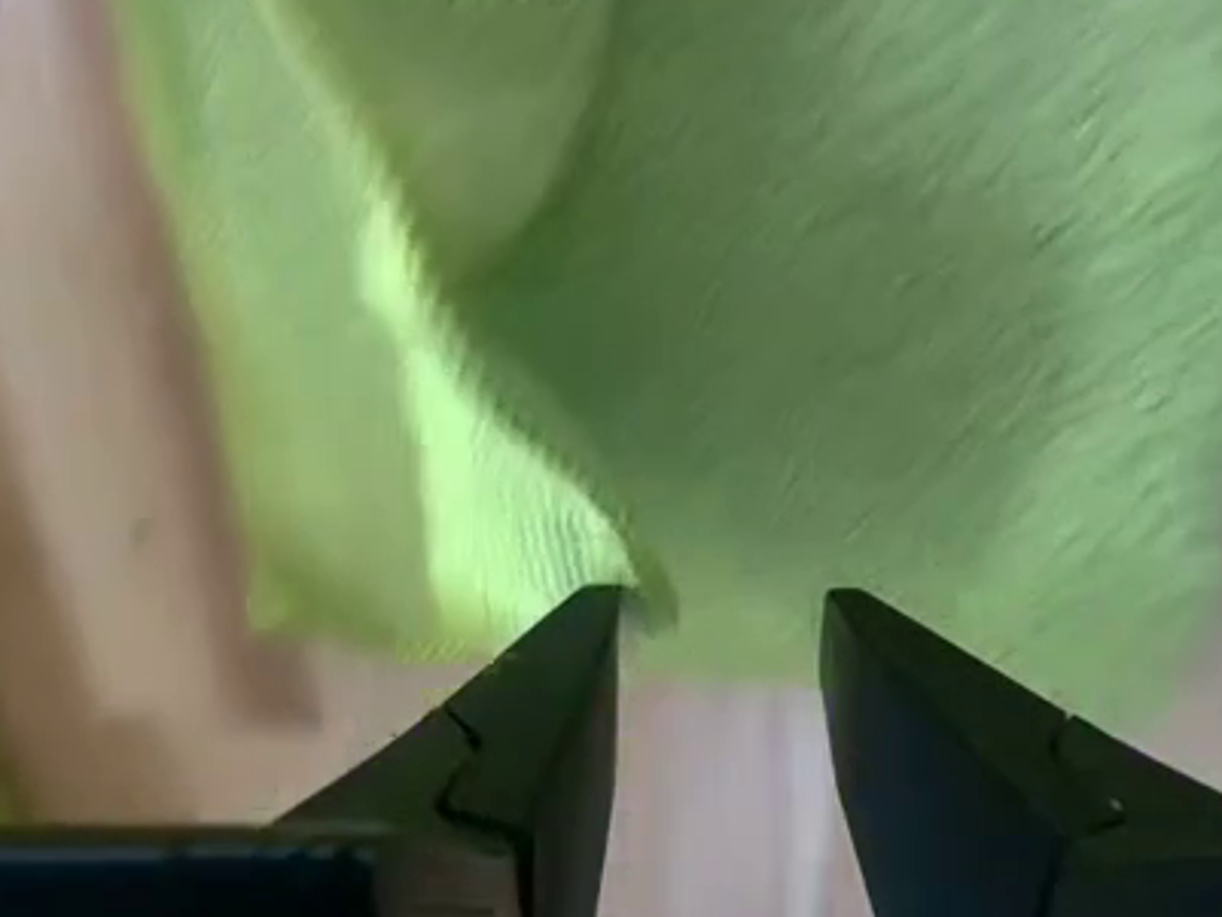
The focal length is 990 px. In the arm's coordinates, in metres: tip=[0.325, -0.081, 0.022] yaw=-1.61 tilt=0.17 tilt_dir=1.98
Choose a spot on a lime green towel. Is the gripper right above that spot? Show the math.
Lime green towel: pixel (751, 233)
Spot straight below the gripper: (758, 494)
Error right in the picture ≈ -0.002 m
Error up in the picture ≈ 0.038 m
Picture right, in the arm's axes = (cos(yaw), sin(yaw)) = (cos(-1.61), sin(-1.61)) = (-0.039, -0.999)
Picture up, in the arm's axes = (-sin(yaw), cos(yaw)) = (0.999, -0.039)
Move = error right × picture right + error up × picture up = -0.002 × (-0.039, -0.999) + 0.038 × (0.999, -0.039) = (0.038, 0.001) m
Target = tip + move = (0.325, -0.081) + (0.038, 0.001) = (0.363, -0.080) m
Distance to move = √(0.038² + 0.001²) = 0.038 m
Lined up (within 0.02 m)? 0.038 ≥ 0.02, so no
